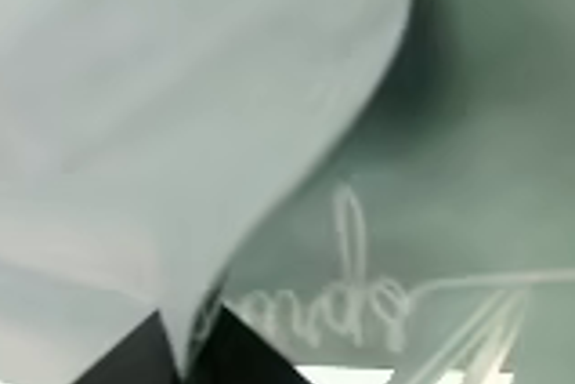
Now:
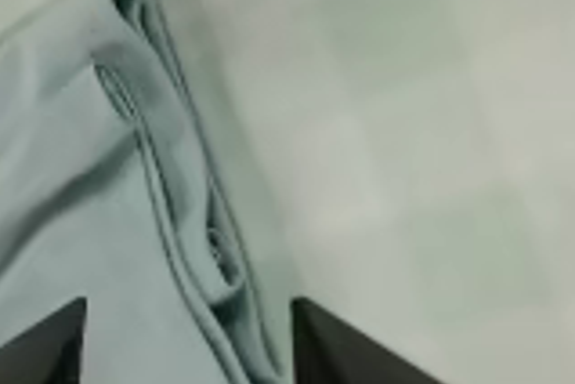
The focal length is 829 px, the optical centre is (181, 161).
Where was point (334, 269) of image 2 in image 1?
out of view
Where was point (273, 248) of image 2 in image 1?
out of view
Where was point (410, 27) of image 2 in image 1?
out of view
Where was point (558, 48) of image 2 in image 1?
out of view
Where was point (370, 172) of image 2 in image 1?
out of view
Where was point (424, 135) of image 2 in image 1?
out of view
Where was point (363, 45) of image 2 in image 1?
out of view
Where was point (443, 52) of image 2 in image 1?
out of view
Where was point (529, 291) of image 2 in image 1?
out of view
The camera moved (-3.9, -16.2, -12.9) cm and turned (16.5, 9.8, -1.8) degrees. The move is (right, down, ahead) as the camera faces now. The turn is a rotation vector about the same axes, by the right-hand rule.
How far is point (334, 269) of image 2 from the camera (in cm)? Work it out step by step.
In image 1: out of view, so can't triangulate
Depth by eye ≈ 29.4 cm
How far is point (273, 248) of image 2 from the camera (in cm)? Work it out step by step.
In image 1: out of view, so can't triangulate
Depth by eye ≈ 30.6 cm
